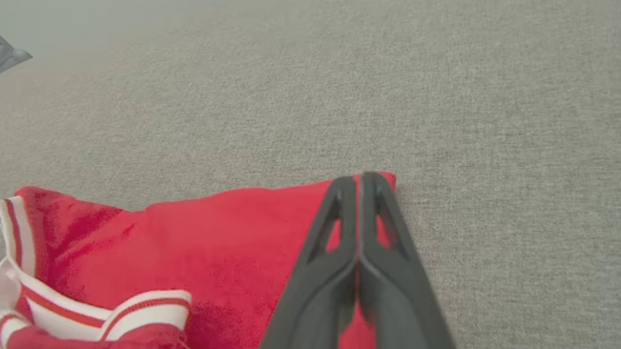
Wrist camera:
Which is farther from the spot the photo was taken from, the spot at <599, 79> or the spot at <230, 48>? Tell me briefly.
The spot at <230, 48> is the farther one.
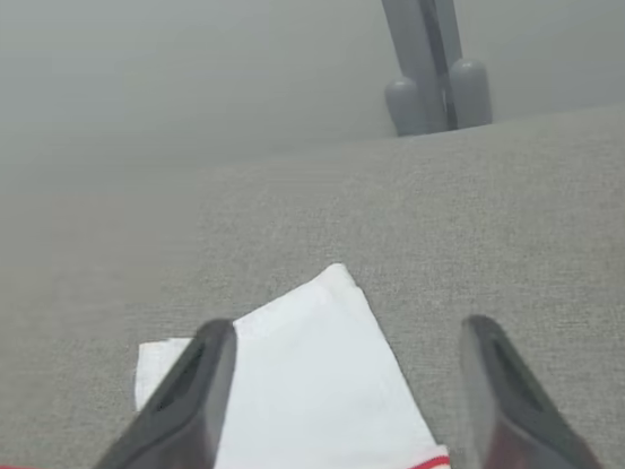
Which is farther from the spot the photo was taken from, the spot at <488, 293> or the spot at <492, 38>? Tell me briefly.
The spot at <492, 38> is the farther one.
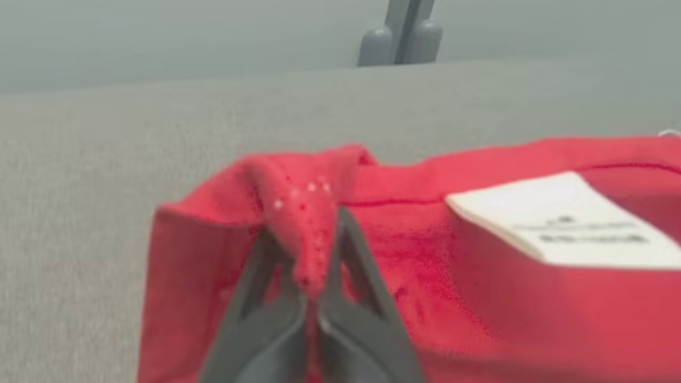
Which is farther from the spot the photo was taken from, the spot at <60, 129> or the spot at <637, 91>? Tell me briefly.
The spot at <637, 91> is the farther one.
